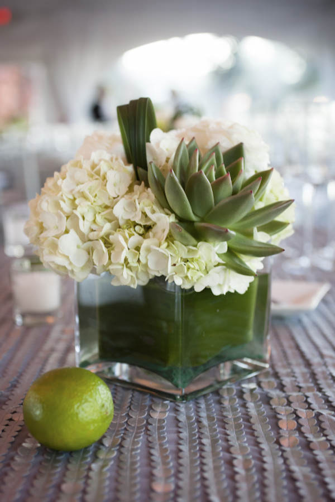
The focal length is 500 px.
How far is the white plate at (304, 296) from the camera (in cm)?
88.5
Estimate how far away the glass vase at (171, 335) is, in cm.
55.4
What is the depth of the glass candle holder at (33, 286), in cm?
81.9
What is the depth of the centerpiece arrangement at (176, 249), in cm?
51.3
